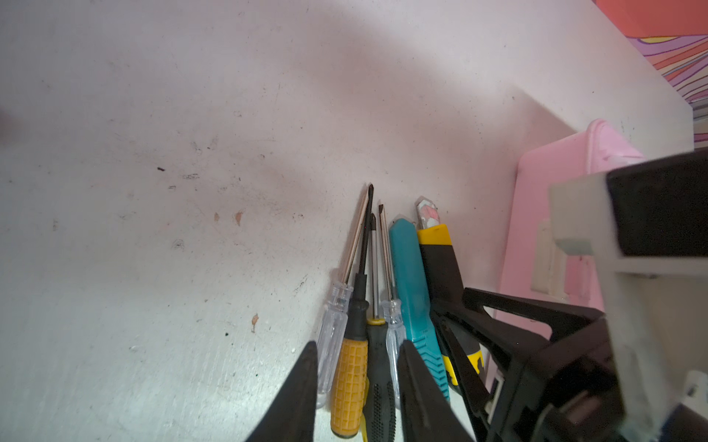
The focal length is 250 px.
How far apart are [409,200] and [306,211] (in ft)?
0.296

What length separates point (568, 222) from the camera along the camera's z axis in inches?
4.18

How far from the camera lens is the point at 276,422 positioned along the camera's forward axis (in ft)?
0.195

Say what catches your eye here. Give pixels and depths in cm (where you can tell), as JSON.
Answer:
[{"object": "black-handled screwdriver", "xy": [380, 367], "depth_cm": 17.5}, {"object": "large clear-handled screwdriver", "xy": [332, 325]}, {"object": "yellow-handled screwdriver", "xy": [349, 378], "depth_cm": 16.3}, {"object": "small clear-handled screwdriver", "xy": [395, 321]}]

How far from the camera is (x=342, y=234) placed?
0.617ft

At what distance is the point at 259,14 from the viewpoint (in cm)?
17.4

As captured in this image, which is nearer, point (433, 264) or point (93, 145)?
point (93, 145)

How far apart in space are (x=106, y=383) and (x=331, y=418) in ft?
0.417

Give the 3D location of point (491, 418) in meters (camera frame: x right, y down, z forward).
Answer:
(0.067, 0.094, 0.123)

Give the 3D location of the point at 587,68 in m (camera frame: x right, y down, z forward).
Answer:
(0.333, -0.200, 0.356)

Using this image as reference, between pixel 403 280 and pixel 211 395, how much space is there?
144mm

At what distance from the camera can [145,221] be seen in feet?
0.461

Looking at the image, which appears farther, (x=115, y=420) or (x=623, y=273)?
(x=115, y=420)

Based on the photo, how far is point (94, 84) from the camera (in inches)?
5.33

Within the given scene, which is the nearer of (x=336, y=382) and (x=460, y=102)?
(x=336, y=382)

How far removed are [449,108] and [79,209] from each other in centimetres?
27.8

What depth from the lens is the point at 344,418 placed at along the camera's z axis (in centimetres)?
15.8

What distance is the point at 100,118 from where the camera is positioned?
13.5cm
